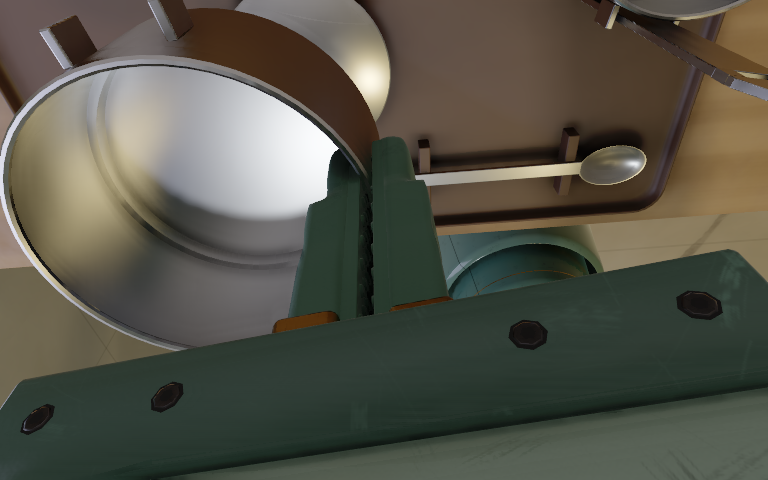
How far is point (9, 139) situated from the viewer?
0.117 metres

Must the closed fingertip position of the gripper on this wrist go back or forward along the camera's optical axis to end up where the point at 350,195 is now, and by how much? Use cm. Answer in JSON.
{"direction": "back", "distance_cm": 2.9}

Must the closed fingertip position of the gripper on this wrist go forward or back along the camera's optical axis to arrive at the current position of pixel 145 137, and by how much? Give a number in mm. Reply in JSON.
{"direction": "forward", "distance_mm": 26}

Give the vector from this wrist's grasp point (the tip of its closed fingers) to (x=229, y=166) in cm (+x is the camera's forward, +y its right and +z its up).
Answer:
(3.4, -5.9, 0.6)

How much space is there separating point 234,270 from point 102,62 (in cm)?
11.6

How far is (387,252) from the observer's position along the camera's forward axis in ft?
0.324

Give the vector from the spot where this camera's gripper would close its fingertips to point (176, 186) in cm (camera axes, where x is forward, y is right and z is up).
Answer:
(3.9, -8.2, -0.1)

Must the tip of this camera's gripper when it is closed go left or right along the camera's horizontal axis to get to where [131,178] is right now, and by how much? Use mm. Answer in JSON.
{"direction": "left", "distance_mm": 99}

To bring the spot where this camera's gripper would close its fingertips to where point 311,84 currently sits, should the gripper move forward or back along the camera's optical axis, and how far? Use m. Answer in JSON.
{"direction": "back", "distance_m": 0.024}

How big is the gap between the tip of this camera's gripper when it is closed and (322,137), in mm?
38

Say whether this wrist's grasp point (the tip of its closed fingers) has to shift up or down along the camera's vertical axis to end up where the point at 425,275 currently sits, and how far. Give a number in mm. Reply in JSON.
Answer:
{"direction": "down", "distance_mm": 30}

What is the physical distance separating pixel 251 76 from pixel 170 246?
0.118m

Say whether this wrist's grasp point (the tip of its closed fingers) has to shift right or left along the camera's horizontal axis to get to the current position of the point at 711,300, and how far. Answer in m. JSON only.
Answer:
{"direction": "right", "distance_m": 0.043}

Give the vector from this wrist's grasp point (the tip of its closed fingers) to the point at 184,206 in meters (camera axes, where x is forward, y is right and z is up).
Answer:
(0.046, -0.081, -0.009)

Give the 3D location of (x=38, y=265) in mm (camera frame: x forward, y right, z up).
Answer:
(143, -107, -8)

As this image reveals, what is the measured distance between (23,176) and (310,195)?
0.095 meters

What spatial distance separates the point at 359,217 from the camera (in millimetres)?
114

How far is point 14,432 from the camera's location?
67 mm

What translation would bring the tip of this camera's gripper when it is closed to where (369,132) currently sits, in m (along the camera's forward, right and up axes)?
(-0.001, -0.001, 0.012)

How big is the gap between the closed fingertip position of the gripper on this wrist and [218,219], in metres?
0.086
